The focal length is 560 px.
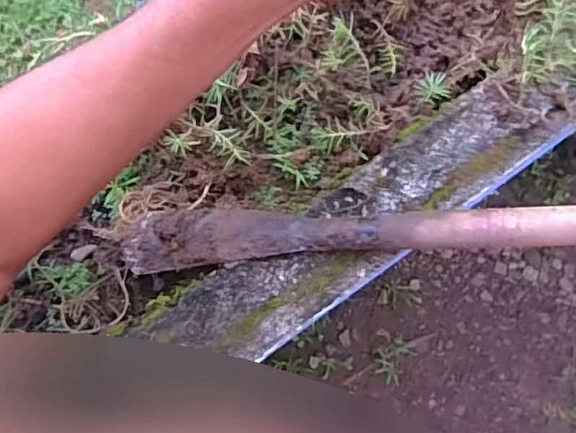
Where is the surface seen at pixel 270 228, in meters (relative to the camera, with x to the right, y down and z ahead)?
(-0.011, 0.008, 0.367)

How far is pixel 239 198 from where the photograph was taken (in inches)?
17.03

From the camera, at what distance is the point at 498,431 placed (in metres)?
1.37

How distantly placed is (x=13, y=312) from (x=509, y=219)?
336mm

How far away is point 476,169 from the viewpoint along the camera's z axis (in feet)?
1.32

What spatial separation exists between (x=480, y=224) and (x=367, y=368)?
109.6 cm

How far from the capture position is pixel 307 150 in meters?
0.44

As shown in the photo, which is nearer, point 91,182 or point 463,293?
point 91,182

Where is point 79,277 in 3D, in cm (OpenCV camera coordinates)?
(-15.3, 4.5, 40.5)

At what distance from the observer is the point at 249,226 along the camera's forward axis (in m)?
0.37

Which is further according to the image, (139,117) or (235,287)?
(235,287)

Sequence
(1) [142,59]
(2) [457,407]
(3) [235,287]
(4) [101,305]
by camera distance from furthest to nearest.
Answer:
(2) [457,407] > (4) [101,305] > (3) [235,287] > (1) [142,59]

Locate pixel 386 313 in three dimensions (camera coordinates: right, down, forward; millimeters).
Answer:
(245, 244, 1412)

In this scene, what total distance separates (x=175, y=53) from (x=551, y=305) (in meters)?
1.45

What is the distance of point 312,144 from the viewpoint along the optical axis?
44.2cm

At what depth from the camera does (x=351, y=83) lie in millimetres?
474

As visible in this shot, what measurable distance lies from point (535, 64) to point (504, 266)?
1.16 m

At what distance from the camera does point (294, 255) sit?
37.1 centimetres

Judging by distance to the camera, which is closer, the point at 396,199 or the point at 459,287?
the point at 396,199

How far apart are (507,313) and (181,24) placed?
1.39m

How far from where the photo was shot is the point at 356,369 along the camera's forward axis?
4.482 feet

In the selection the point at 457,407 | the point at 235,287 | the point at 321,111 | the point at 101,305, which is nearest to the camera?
the point at 235,287

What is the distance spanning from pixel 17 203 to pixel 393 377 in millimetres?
1230
